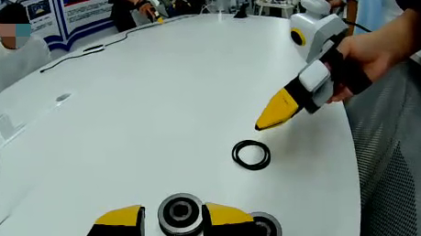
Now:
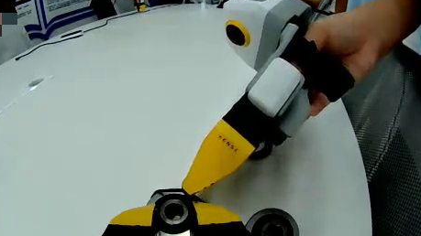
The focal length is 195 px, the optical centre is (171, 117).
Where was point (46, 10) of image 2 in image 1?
[66, 21]
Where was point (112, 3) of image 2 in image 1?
[131, 14]
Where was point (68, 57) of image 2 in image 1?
[92, 72]
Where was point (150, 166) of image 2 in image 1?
[166, 174]
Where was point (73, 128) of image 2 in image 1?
[101, 141]
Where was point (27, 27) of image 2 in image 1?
[47, 39]
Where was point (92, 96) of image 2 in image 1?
[116, 112]
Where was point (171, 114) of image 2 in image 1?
[185, 130]
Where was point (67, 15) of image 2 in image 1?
[88, 25]
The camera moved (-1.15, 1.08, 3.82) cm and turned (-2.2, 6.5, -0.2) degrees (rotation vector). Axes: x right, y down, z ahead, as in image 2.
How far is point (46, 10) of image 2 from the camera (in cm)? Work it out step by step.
Same point in image 1: (66, 21)
Lens distortion: too large to triangulate
Depth by eye ≈ 157.6 cm
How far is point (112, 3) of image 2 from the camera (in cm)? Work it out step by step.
Same point in image 1: (131, 14)
Lens distortion: too large to triangulate
Depth by eye ≈ 122.9 cm
